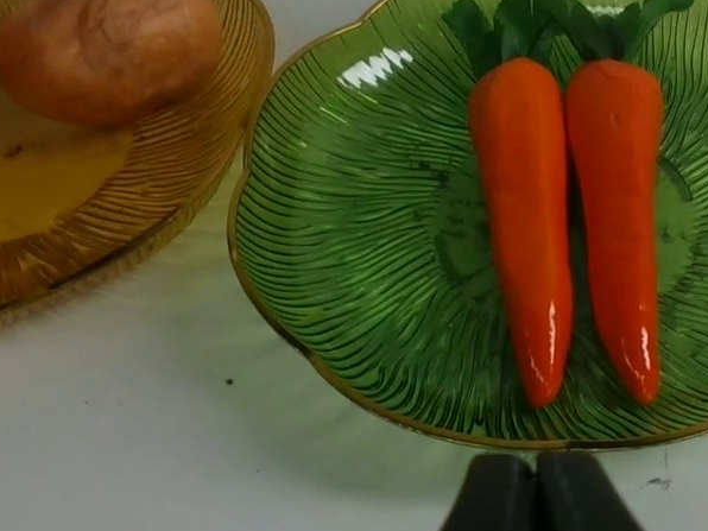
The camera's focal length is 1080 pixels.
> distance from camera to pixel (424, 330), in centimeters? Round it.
Depth: 41 cm.
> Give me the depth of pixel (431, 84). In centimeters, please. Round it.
The camera is 47 cm from pixel (431, 84).
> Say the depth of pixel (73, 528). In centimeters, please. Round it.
Approximately 39 cm.
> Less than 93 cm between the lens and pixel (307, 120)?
yes
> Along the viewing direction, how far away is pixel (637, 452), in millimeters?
Close to 363 mm.
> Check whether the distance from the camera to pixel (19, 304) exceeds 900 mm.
no
